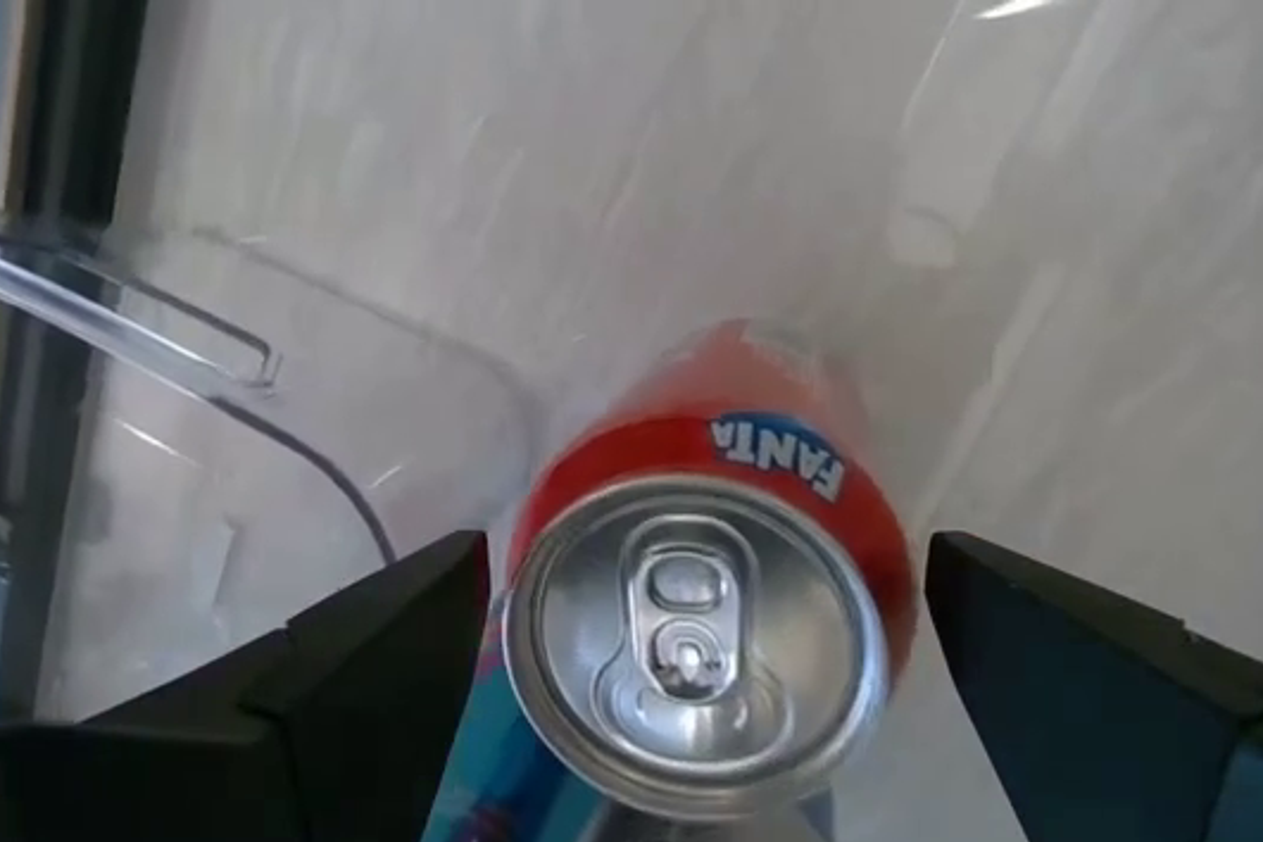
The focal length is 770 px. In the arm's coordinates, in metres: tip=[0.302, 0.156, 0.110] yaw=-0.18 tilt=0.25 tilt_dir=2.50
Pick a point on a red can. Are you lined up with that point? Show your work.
Red can: pixel (702, 631)
Going straight down, the gripper lands at: (721, 568)
Gap right in the picture ~ 0.000 m
Gap up in the picture ~ -0.002 m
Picture right, in the arm's axes = (cos(yaw), sin(yaw)) = (cos(-0.18), sin(-0.18)) = (0.984, -0.179)
Picture up, in the arm's axes = (-sin(yaw), cos(yaw)) = (0.179, 0.984)
Move = gap right * picture right + gap up * picture up = 0.000 * (0.984, -0.179) + (-0.002) * (0.179, 0.984) = (0.000, -0.002) m
New position = tip + move = (0.302, 0.156) + (0.000, -0.002) = (0.302, 0.154) m
Distance to move = sqrt(0.000**2 + (-0.002)**2) = 0.002 m
Lined up (within 0.02 m)? 0.002 < 0.02, so yes
